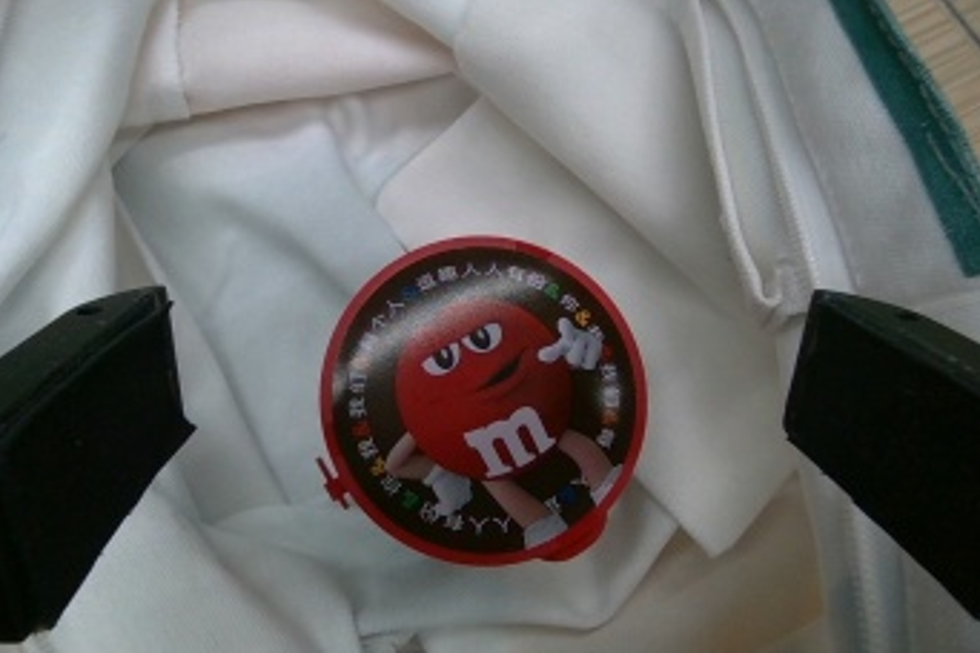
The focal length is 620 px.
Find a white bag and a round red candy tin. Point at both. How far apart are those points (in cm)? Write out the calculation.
White bag: pixel (216, 130), depth ≈ 20.8 cm
Round red candy tin: pixel (485, 393), depth ≈ 11.8 cm
Difference in the image plane ≈ 11.3 cm
Depth difference = 20.8 − 11.8 = 9.0 cm
Distance = √(difference in the image plane² + depth difference²) = √(11.3² + 9.0²) = 14.4 cm
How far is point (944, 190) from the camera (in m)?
0.112
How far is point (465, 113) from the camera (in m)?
0.209
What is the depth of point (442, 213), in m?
0.207
